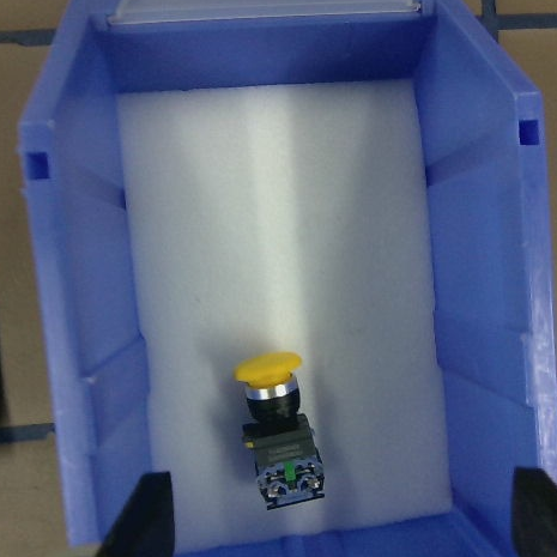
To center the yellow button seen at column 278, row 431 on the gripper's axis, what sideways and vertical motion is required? 2 centimetres left / 4 centimetres down
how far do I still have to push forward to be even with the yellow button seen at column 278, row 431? about 14 centimetres
